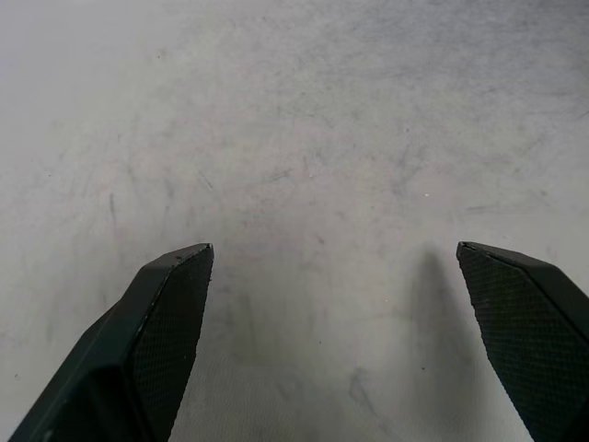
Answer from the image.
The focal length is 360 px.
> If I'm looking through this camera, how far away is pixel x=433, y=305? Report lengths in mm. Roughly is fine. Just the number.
80
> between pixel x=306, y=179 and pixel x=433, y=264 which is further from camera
pixel x=306, y=179
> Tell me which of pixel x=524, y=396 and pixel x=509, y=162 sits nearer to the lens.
pixel x=524, y=396
